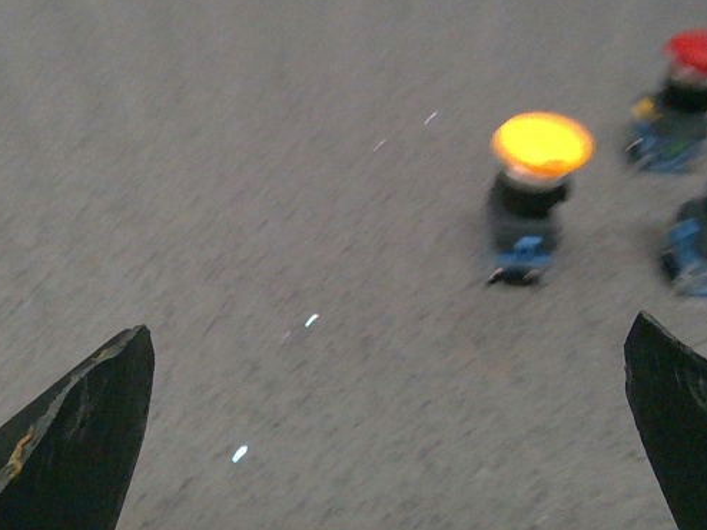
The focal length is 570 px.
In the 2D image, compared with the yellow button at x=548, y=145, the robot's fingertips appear lower.
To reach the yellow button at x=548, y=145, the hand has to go right.
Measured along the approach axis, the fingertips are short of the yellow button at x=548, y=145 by 0.15 meters.
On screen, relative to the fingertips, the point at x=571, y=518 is lower.
